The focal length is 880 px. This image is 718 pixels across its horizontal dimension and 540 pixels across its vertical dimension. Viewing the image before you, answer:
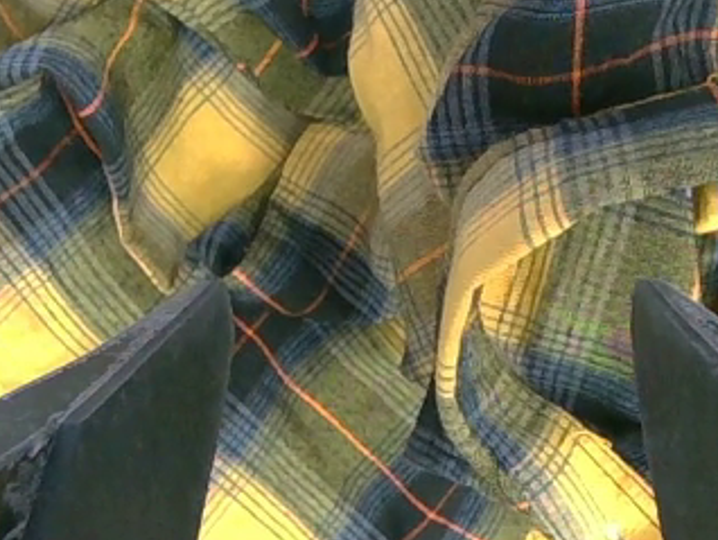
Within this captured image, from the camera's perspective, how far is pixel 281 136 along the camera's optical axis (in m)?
0.332

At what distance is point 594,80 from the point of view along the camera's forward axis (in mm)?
196

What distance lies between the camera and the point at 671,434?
0.391 ft

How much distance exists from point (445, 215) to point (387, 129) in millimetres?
33

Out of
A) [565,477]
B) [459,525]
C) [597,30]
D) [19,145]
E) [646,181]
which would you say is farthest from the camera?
[459,525]

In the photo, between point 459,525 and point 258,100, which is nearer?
point 258,100

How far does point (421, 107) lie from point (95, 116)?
98mm

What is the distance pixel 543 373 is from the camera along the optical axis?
240 mm

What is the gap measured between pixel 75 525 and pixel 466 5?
0.183 meters

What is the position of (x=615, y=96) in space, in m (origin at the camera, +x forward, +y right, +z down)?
(0.200, 0.060, -0.041)

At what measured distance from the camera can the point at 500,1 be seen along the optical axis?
0.225m

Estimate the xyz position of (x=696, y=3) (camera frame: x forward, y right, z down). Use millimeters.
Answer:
(194, 79, -62)

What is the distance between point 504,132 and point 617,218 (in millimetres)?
39

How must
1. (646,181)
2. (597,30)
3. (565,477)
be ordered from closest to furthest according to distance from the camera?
(646,181), (597,30), (565,477)

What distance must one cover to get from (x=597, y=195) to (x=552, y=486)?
0.080 meters

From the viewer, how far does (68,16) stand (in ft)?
0.976

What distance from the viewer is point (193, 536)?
0.431ft

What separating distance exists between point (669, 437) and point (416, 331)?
149 millimetres

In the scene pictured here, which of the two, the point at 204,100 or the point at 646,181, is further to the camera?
the point at 204,100

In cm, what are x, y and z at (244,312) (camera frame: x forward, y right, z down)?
(32.7, -4.0, 1.5)

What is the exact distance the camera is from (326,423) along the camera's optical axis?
0.345 m

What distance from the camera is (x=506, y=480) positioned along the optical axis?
20.8cm

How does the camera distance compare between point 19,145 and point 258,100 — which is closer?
point 19,145
